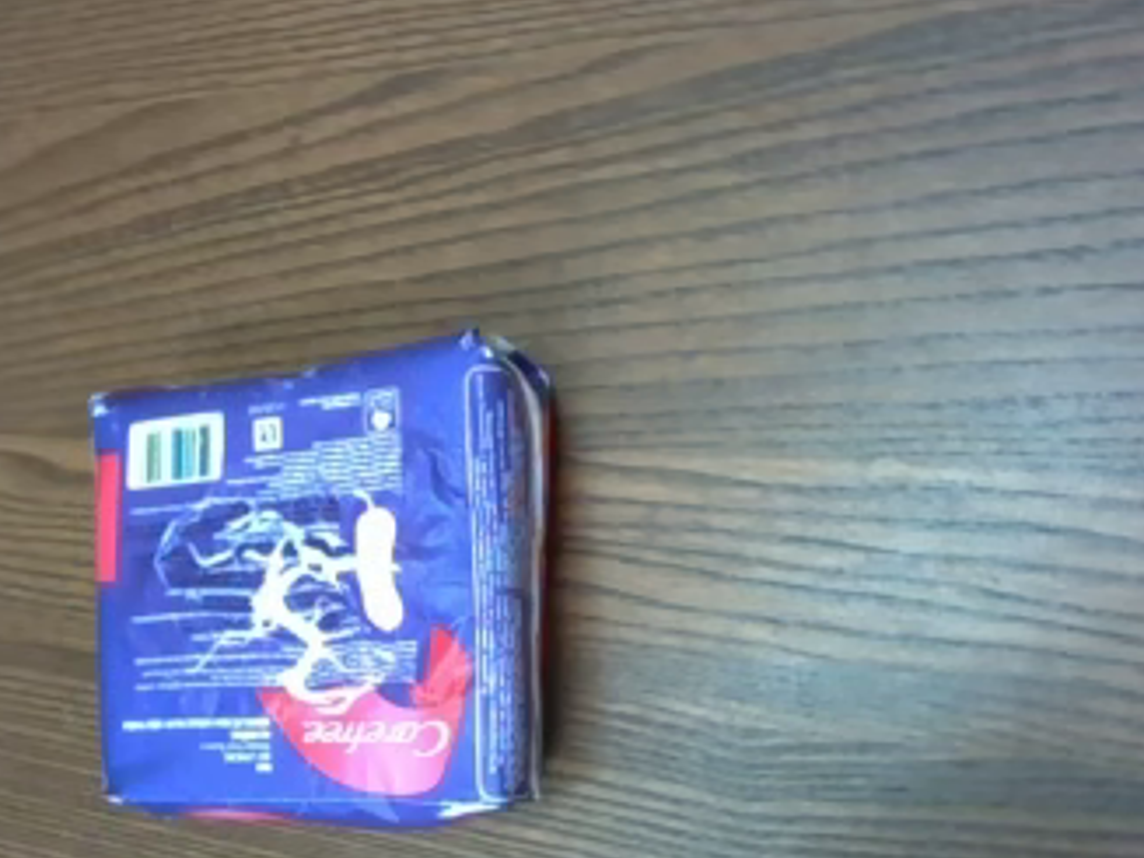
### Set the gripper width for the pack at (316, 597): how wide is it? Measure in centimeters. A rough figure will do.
The physical width of the pack at (316, 597) comes out to 13 cm.

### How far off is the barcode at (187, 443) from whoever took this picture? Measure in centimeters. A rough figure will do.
In this image, the depth of the barcode at (187, 443) is roughly 31 cm.

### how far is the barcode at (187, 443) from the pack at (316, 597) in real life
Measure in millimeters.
In the real scene, the pack at (316, 597) and the barcode at (187, 443) are separated by 61 mm, point to point.

